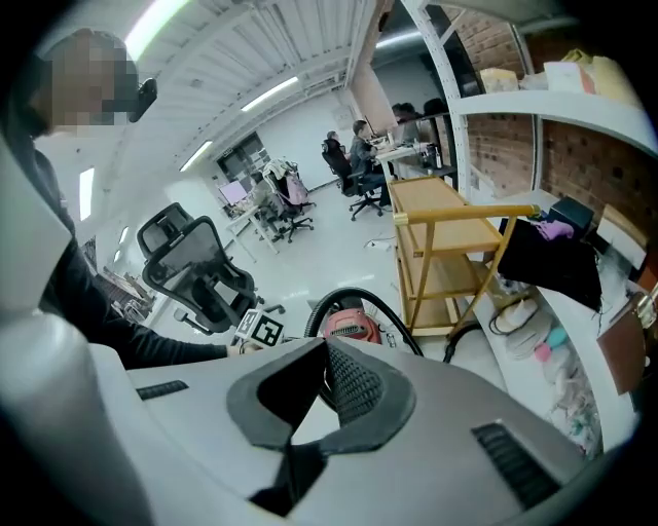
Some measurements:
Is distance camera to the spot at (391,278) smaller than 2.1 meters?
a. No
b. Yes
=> b
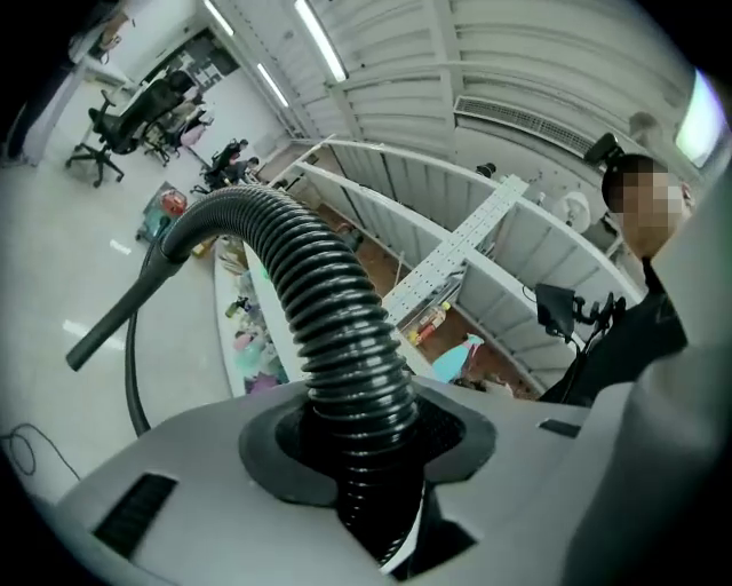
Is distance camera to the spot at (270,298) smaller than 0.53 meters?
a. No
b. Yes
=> a
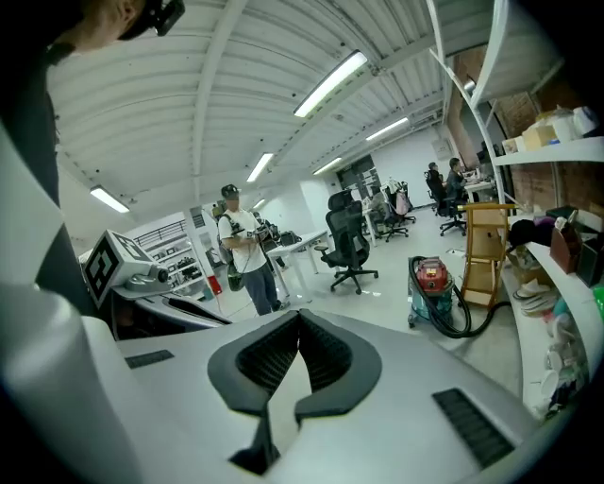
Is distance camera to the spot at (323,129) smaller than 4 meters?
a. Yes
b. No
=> a
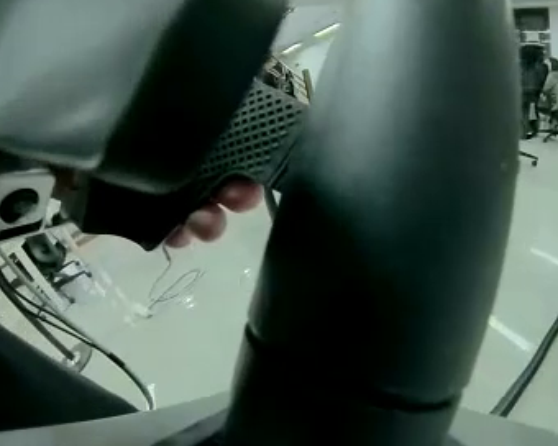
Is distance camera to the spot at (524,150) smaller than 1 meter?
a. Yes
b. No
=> b
